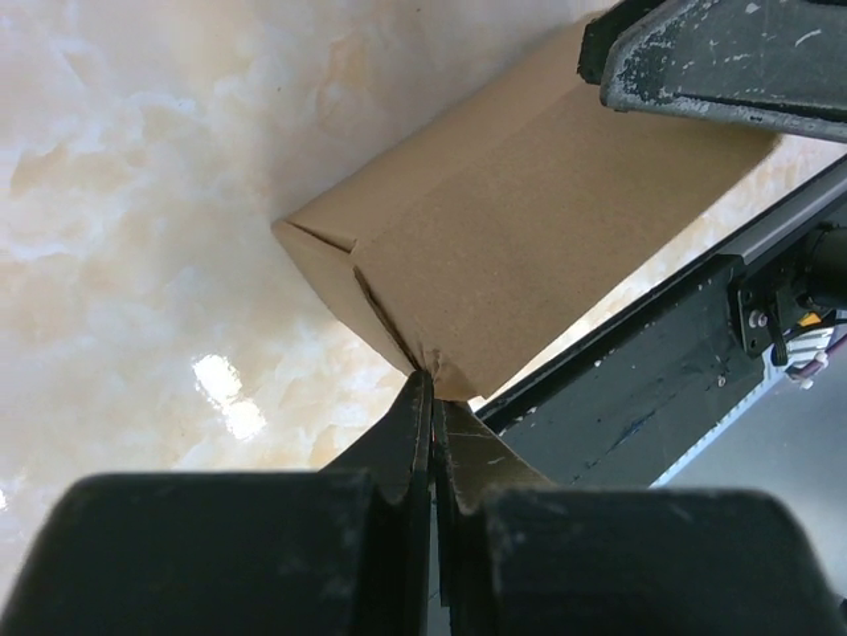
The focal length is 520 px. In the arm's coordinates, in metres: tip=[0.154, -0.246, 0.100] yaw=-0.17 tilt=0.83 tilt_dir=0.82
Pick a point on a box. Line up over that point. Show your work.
Box: at (483, 232)
Where the gripper would land: (329, 327)
Offset right in the image ~ 0.004 m
Offset up in the image ~ 0.044 m
Image right, in the arm's axes = (cos(yaw), sin(yaw)) = (cos(-0.17), sin(-0.17)) = (0.986, -0.169)
Image up, in the arm's axes = (-sin(yaw), cos(yaw)) = (0.169, 0.986)
Move = offset right * image right + offset up * image up = 0.004 * (0.986, -0.169) + 0.044 * (0.169, 0.986) = (0.011, 0.043) m
Target = tip + move = (0.154, -0.246) + (0.011, 0.043) = (0.165, -0.203) m
Distance to move = sqrt(0.011**2 + 0.043**2) = 0.044 m
Lined up before the move (within 0.02 m)? 0.044 >= 0.02, so no
